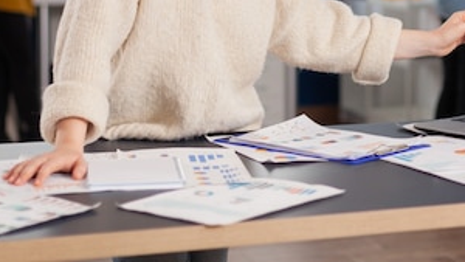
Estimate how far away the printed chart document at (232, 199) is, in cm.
207.6
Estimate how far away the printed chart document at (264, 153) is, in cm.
241.6
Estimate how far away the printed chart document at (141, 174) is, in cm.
223.7
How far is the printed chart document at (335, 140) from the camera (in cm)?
254.1
